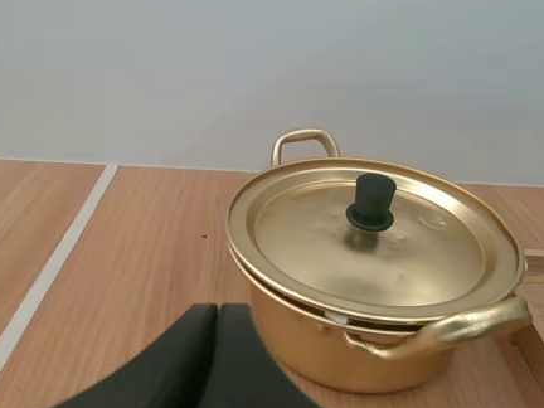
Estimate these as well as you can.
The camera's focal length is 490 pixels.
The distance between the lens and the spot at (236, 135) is 48 cm.
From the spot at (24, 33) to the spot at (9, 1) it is 3 cm.
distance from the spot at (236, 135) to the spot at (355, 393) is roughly 28 cm
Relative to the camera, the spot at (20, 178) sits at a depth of 46 cm.
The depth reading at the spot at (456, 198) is 32 cm.
